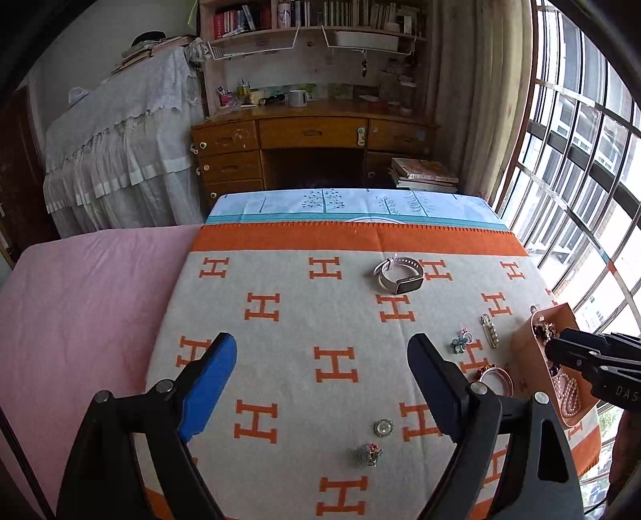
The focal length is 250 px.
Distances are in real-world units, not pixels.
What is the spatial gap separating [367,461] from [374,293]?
8.41 inches

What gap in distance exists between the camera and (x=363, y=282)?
342mm

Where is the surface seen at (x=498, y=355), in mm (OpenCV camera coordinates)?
(238, 112, 249)

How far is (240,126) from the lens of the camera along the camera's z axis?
946 millimetres

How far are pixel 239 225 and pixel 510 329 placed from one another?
488 mm

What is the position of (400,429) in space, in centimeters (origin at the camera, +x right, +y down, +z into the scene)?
(8.4, 16.2, 20.5)

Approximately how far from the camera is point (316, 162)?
4.199 ft

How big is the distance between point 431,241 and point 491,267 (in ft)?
0.403

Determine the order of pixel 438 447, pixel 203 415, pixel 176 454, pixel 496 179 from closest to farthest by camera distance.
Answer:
1. pixel 176 454
2. pixel 203 415
3. pixel 438 447
4. pixel 496 179

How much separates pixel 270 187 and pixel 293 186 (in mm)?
201

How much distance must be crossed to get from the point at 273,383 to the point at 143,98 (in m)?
1.443

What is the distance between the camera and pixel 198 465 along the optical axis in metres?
0.173

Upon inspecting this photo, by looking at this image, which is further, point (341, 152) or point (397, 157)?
point (341, 152)

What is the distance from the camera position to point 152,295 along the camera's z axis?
0.482 meters

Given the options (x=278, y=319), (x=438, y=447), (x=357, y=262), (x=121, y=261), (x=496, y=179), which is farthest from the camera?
(x=496, y=179)

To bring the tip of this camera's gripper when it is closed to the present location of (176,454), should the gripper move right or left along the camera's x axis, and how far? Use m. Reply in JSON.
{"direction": "left", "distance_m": 0.038}

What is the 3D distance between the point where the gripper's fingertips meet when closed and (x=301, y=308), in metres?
0.185

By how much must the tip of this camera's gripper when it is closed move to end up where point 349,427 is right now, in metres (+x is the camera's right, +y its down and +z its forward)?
(0.030, 0.122, 0.080)

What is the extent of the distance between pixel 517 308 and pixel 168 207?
4.834 ft

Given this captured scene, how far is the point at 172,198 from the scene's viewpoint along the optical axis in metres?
1.094

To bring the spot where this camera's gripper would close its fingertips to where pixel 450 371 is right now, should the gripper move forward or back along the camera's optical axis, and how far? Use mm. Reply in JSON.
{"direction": "back", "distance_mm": 51}

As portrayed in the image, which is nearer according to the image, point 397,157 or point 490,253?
point 490,253

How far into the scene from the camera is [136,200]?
1068 mm

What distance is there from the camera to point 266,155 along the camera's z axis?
1.105 meters

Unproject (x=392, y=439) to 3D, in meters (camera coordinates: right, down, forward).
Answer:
(0.074, 0.169, 0.199)

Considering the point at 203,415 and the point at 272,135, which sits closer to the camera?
the point at 203,415

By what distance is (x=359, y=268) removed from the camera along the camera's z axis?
36.1 cm
